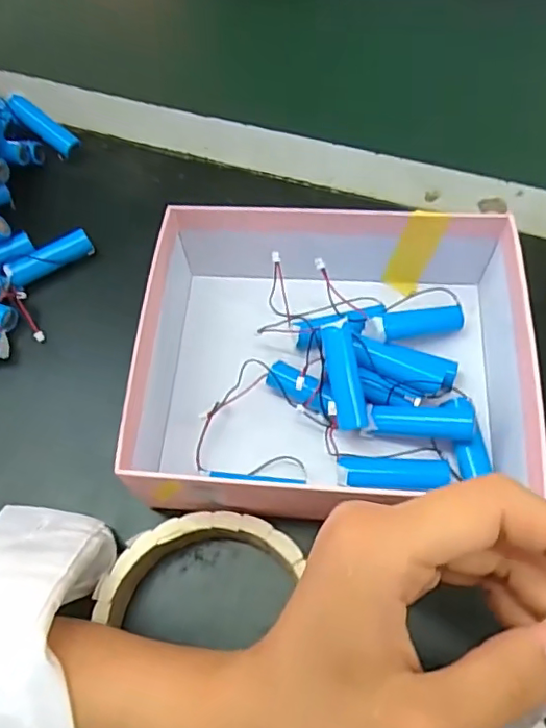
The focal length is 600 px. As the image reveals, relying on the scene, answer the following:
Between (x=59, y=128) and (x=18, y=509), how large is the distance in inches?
9.35

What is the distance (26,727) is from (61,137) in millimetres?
317

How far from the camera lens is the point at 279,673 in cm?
16.3

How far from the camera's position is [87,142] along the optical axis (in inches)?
15.11

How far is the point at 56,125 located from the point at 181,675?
0.326m

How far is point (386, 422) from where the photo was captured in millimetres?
279

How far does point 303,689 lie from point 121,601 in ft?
0.398

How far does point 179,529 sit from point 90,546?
3.7cm

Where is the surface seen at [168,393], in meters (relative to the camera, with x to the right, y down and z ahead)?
(-0.053, 0.015, 0.302)

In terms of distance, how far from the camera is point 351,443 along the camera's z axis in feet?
0.932

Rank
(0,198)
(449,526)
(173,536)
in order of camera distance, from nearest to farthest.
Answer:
(449,526) → (173,536) → (0,198)

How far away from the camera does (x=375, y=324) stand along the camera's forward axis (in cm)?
28.6

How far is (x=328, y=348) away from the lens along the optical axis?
0.274 meters

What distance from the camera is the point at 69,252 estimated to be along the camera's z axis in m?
0.339

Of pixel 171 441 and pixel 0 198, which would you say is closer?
pixel 171 441

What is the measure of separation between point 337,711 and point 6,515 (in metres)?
0.172

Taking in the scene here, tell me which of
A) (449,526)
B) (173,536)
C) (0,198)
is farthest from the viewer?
(0,198)

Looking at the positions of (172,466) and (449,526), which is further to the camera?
(172,466)

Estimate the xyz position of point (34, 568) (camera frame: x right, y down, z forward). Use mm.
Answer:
(-90, 77, 224)

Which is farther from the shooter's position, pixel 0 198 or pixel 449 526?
pixel 0 198

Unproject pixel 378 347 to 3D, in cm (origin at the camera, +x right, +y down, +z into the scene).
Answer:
(5.0, -0.8, 28.6)

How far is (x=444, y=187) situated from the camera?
357 mm

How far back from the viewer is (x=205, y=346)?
313 millimetres
